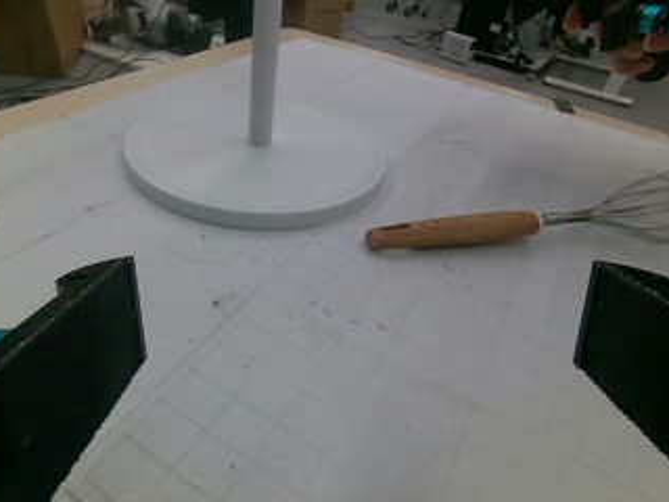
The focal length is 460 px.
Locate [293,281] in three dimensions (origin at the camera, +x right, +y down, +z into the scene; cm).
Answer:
(-2.4, 1.8, 26.5)

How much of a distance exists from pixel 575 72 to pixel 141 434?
3516 millimetres

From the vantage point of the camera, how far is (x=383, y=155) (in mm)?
387

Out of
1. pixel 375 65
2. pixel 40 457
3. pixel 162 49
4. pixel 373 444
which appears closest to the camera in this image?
pixel 40 457

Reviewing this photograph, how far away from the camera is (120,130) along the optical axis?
0.38m

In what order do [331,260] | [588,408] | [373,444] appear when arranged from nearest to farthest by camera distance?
[373,444] → [588,408] → [331,260]

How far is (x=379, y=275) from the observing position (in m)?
0.28

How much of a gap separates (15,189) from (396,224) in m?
0.26

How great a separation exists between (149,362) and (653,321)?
0.19 metres

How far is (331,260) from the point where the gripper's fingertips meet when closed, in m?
0.17

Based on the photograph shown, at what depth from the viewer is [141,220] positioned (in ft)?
0.94

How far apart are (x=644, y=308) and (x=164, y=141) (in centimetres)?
34.2

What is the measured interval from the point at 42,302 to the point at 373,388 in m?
0.17

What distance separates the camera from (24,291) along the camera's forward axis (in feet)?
0.74

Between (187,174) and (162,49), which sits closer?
(187,174)

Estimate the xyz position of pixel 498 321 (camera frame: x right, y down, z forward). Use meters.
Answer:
(0.095, 0.041, 0.267)

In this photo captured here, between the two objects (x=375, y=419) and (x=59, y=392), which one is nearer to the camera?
(x=59, y=392)

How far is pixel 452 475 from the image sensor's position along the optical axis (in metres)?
0.19

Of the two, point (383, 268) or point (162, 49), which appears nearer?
point (383, 268)

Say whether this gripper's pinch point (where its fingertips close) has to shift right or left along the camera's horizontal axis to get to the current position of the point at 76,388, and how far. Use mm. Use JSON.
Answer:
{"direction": "left", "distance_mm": 45}

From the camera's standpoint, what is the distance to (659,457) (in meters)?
0.21

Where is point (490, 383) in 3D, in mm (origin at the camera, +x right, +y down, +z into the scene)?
(77, 66, 228)

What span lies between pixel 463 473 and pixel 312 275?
0.434 feet

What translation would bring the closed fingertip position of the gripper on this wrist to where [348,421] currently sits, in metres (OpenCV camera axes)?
(0.001, 0.067, 0.084)

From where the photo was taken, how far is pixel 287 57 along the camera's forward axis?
0.62 meters

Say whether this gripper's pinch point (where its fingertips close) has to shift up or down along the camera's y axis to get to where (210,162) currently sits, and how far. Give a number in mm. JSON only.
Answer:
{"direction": "up", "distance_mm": 74}

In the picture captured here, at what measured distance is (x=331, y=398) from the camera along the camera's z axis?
0.21m
